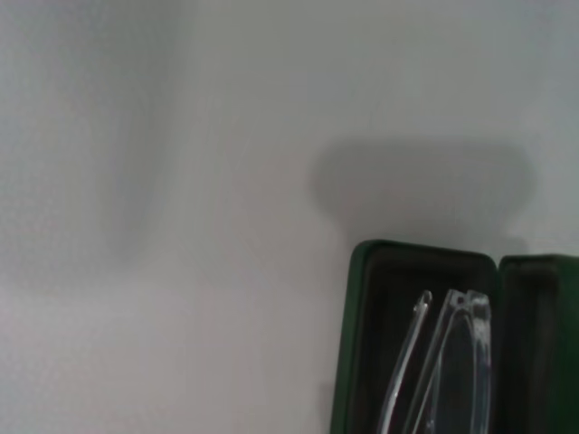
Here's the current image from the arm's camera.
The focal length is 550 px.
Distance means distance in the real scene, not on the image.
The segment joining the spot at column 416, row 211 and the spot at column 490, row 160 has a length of 4.7cm.
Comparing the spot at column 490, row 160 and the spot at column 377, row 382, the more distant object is the spot at column 490, row 160.
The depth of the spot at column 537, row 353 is 21.6cm.
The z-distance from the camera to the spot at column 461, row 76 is 26.5cm.
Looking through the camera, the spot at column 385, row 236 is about 24.9cm away.
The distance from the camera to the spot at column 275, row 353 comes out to 23.3cm.
